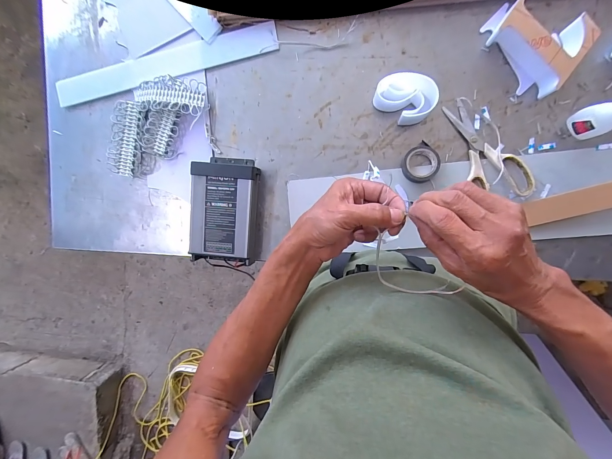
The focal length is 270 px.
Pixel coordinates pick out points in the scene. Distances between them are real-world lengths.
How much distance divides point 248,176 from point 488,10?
0.469 m

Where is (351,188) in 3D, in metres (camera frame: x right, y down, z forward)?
(0.051, -0.045, 0.305)

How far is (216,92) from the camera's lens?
510mm

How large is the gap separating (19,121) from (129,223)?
70.15 inches

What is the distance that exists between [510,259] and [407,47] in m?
0.405

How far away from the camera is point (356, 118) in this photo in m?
0.480

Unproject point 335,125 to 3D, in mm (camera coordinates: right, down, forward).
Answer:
(51, -184, 485)

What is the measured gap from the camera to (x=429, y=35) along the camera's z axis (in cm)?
45.6

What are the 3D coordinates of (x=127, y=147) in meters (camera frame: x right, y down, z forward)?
(-0.345, -0.159, 0.531)

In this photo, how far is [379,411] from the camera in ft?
0.744

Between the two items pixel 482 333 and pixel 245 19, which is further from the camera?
pixel 245 19

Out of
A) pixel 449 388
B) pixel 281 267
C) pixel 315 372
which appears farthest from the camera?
pixel 281 267

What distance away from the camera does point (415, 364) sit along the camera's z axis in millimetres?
241

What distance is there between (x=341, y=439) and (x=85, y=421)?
5.535 feet

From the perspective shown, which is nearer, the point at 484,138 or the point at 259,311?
the point at 259,311

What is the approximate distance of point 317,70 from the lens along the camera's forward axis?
486mm

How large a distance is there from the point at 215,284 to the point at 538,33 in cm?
138.3

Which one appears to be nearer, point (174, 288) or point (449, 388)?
point (449, 388)

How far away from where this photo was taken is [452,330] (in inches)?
10.49

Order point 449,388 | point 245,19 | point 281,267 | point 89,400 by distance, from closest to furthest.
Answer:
1. point 449,388
2. point 281,267
3. point 245,19
4. point 89,400

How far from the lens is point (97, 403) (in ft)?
4.166

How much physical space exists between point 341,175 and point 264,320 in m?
0.286

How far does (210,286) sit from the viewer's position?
4.511 feet
